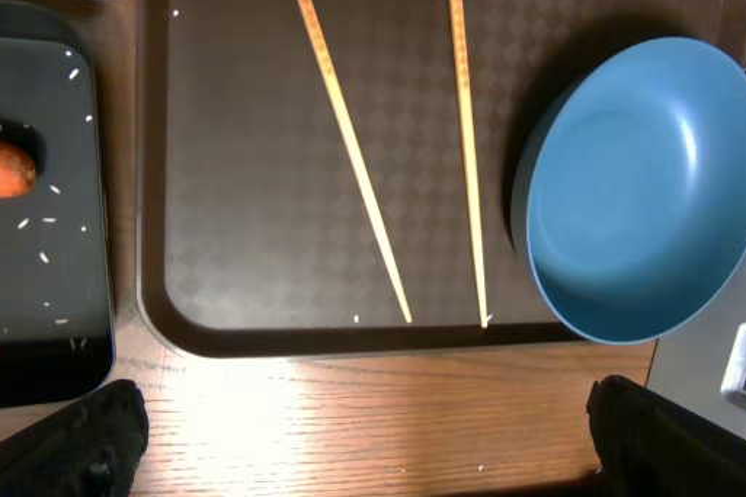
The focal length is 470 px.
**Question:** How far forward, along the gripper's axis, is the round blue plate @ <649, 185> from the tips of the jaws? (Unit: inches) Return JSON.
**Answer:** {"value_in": 10.6}

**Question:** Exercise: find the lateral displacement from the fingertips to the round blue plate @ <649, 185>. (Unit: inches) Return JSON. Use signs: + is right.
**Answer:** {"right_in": 8.6}

